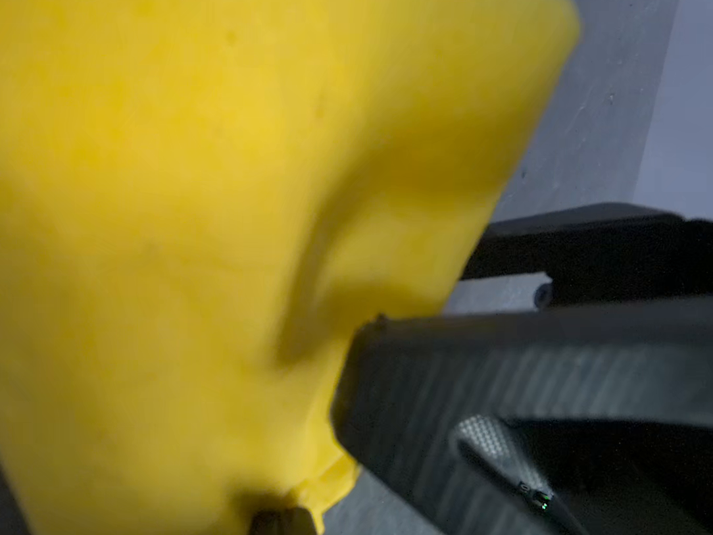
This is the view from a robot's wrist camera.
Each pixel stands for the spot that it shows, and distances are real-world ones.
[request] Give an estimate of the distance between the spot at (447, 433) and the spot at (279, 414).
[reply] approx. 3.5cm
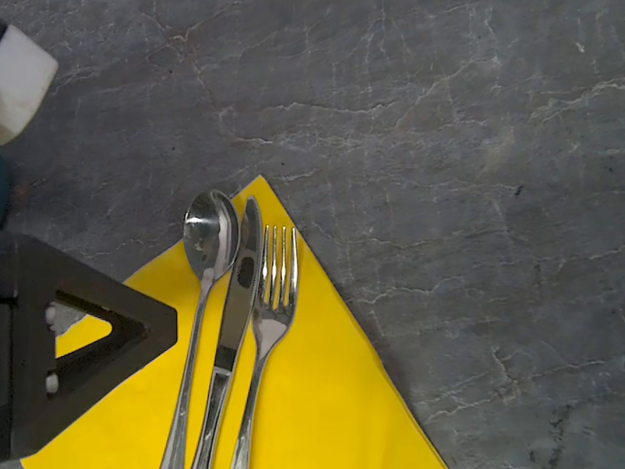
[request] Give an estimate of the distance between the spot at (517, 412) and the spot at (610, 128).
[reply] approx. 13.0cm
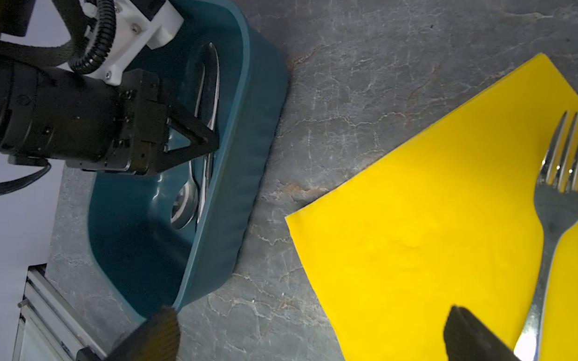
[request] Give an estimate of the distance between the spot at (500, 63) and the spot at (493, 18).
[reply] approx. 2.7cm
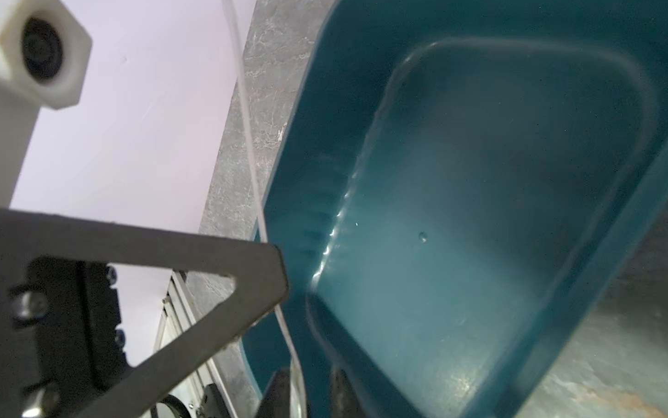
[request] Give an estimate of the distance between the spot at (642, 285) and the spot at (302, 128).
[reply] approx. 17.3cm
